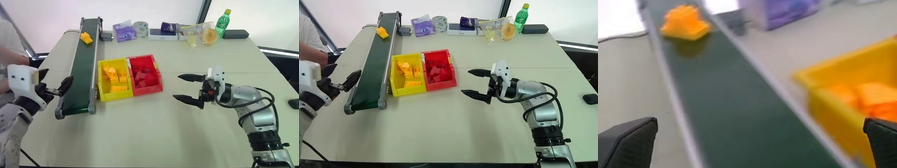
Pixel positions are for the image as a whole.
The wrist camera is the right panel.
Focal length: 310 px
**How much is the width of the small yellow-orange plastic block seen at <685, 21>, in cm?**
6.4

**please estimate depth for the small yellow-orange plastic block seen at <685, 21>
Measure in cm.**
39.5

